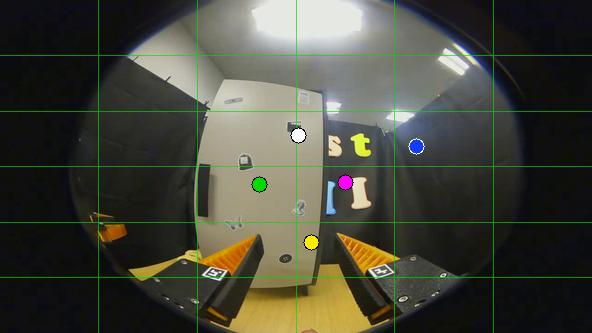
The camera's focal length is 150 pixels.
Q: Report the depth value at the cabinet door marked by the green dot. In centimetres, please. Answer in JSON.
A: {"estimate_cm": 34.9}
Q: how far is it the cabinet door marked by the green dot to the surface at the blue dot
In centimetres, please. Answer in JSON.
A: {"estimate_cm": 106.3}
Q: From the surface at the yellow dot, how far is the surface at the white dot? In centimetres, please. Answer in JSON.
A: {"estimate_cm": 34.5}
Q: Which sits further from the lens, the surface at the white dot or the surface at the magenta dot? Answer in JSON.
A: {"estimate": "surface at the magenta dot"}
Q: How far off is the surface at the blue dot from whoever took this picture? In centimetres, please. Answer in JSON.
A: {"estimate_cm": 78.1}
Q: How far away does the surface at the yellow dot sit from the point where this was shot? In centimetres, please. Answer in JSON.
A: {"estimate_cm": 37.5}
